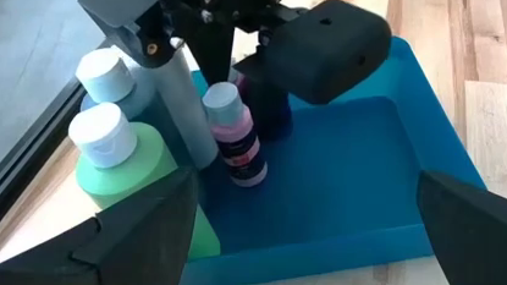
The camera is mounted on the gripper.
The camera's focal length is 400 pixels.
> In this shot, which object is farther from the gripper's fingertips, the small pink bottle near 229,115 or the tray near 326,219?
The tray
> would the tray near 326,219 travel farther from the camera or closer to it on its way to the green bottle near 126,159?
Closer
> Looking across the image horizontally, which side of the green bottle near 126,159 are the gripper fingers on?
Right
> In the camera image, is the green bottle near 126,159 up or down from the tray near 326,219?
Up
